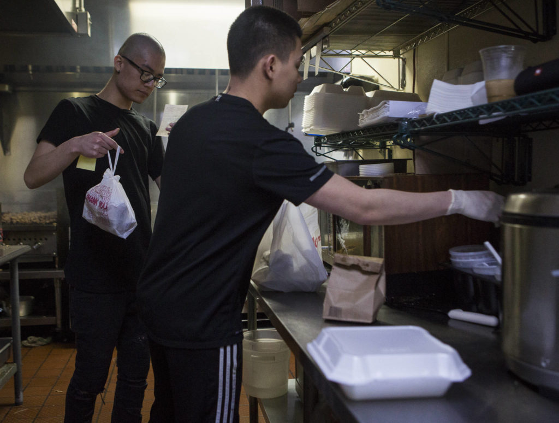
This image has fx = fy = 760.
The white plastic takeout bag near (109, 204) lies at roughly 8 feet from the camera.
